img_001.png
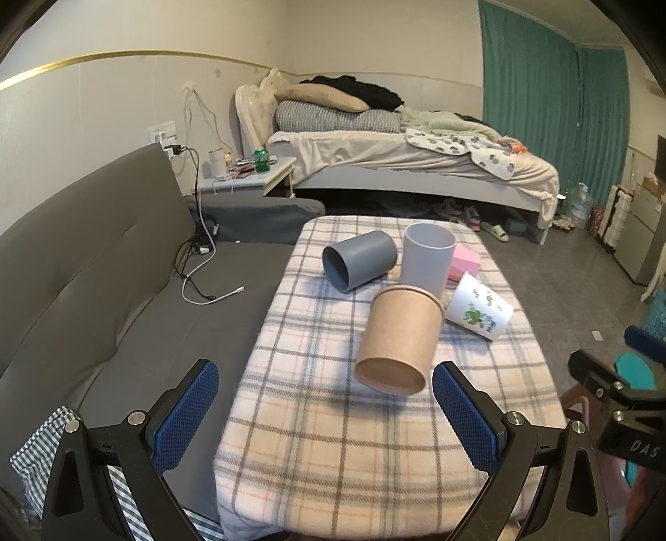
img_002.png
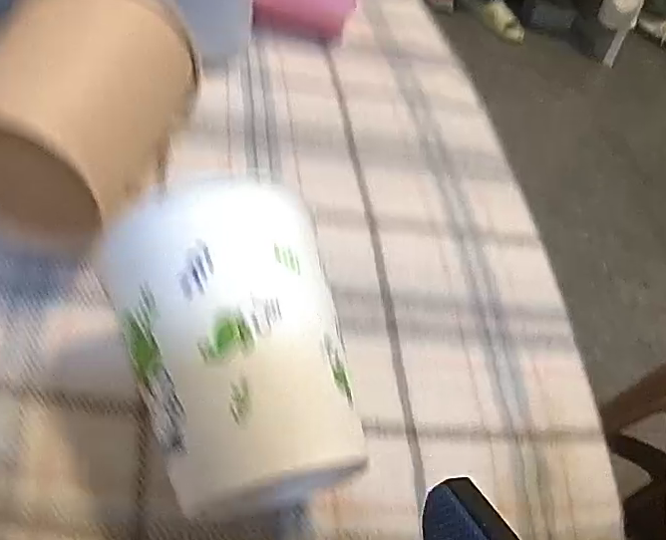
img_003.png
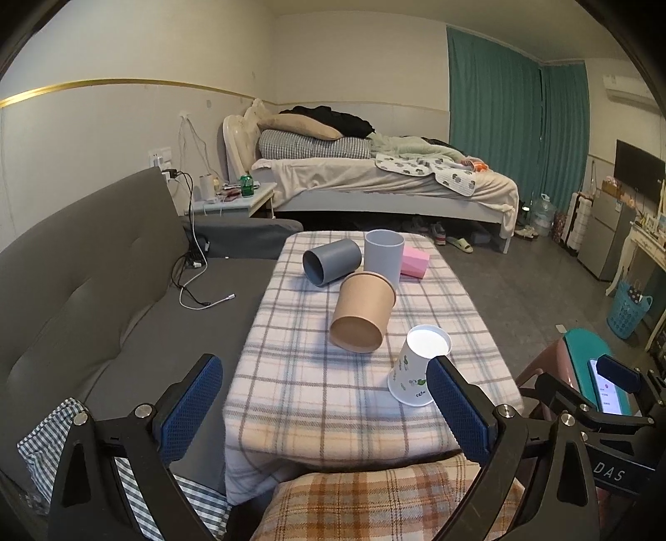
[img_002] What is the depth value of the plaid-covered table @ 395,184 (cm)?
29.4
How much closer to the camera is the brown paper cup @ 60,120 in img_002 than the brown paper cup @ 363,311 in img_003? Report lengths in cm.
14.3
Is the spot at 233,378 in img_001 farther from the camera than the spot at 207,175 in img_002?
Yes.
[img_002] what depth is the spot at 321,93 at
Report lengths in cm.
33.2
